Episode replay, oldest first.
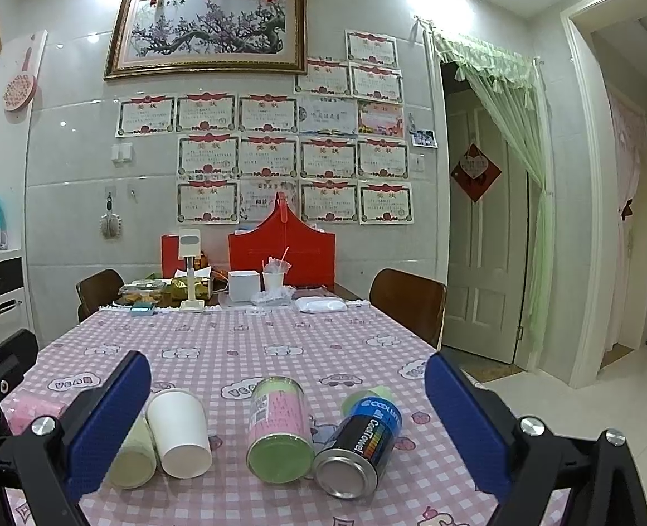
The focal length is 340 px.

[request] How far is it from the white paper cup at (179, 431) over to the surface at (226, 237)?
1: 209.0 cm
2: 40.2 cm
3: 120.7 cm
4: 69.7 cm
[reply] 3
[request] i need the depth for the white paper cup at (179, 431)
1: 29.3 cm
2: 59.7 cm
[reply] 1
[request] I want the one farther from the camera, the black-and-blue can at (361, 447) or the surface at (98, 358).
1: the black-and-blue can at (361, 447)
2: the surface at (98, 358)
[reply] 2
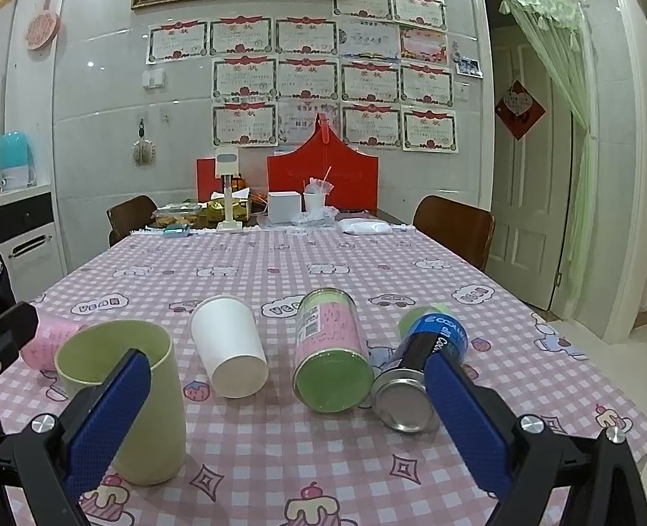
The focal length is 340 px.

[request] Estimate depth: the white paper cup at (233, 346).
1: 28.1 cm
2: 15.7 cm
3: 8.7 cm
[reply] 1
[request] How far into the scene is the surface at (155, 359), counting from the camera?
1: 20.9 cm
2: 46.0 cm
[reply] 1
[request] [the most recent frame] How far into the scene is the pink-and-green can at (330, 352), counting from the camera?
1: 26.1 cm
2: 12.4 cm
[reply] 1
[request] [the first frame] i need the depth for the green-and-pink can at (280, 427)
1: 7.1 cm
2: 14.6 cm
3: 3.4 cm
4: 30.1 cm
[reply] 4
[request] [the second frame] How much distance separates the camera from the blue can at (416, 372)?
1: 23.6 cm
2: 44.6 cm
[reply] 1
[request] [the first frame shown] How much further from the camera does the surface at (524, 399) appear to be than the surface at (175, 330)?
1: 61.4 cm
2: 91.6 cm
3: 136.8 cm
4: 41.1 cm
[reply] 2
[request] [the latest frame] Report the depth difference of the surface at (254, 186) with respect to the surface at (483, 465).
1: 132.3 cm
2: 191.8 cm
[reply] 1
